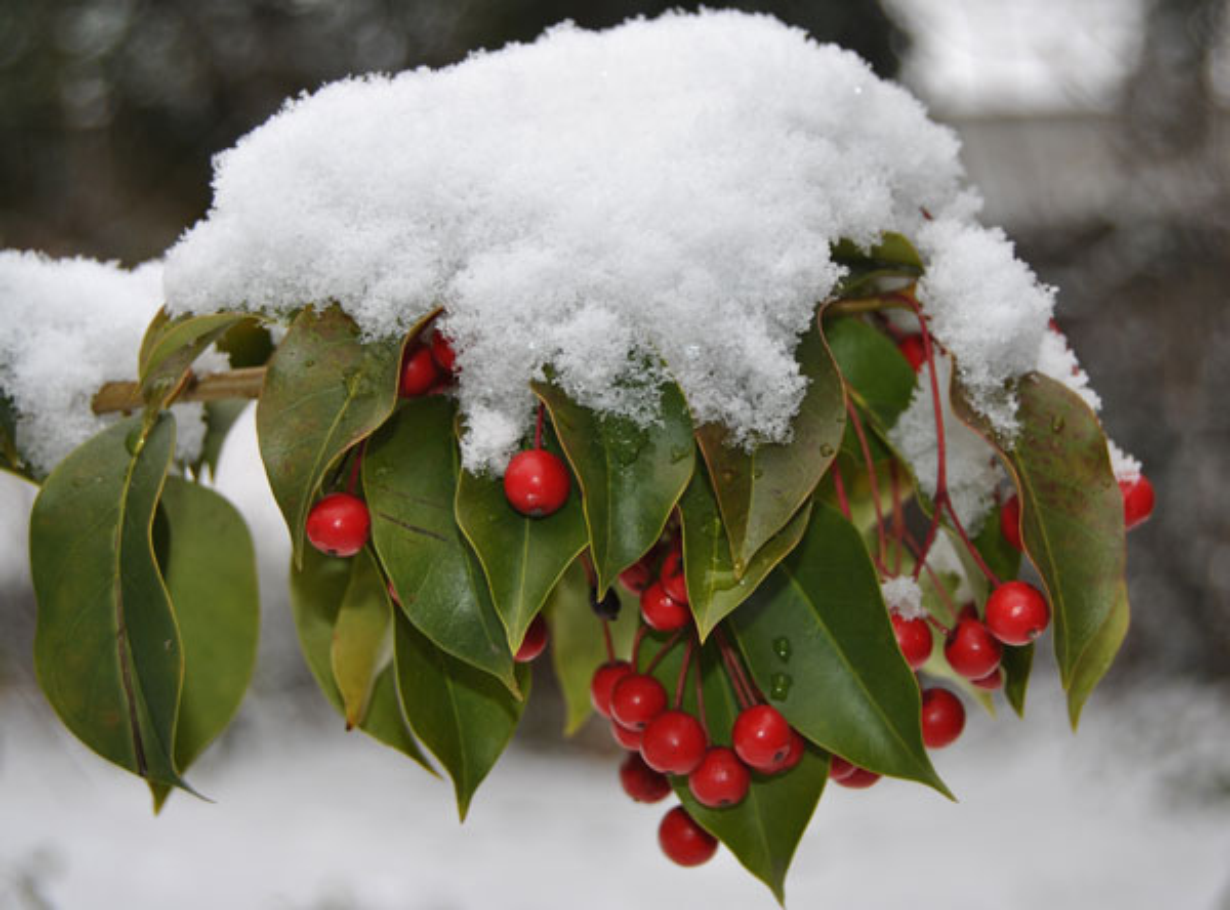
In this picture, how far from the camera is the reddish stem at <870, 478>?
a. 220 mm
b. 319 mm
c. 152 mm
a.
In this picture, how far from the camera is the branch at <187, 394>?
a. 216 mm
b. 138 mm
a.
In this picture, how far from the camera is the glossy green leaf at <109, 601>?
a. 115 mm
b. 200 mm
b.
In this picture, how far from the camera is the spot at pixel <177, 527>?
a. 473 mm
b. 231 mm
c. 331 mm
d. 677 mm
b.
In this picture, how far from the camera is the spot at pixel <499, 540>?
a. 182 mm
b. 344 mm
a.
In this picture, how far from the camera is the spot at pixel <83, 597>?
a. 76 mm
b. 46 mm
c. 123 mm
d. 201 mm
d.
